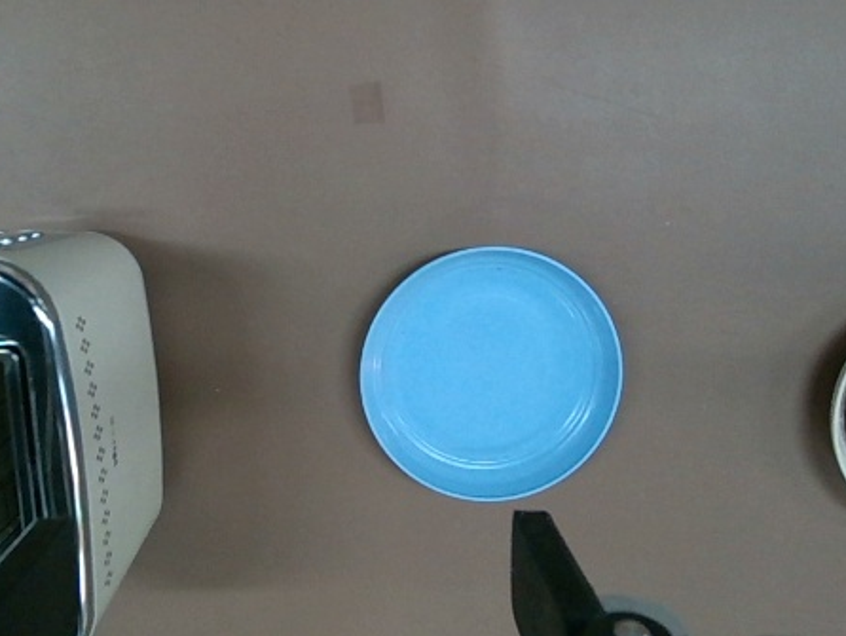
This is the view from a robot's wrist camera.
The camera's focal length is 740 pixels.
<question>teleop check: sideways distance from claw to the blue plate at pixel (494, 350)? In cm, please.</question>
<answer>Right 12.4 cm</answer>
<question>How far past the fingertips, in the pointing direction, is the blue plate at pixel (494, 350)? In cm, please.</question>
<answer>40.2 cm</answer>
